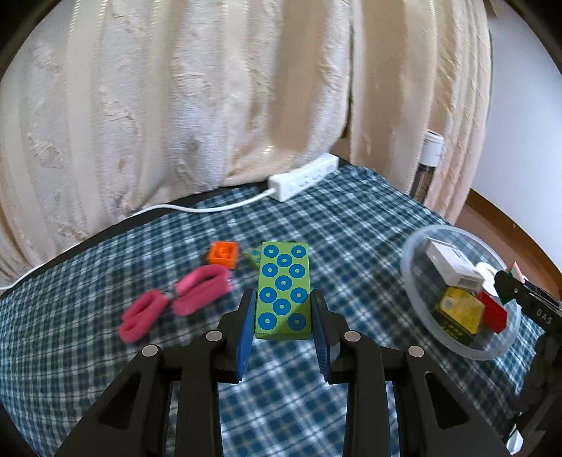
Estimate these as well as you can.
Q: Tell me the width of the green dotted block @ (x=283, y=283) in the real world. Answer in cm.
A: 2.9 centimeters.
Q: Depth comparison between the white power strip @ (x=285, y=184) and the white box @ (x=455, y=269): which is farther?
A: The white power strip.
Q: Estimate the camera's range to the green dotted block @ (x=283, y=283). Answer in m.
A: 0.122 meters.
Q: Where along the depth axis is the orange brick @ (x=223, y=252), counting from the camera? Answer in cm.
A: 27.9 centimeters.
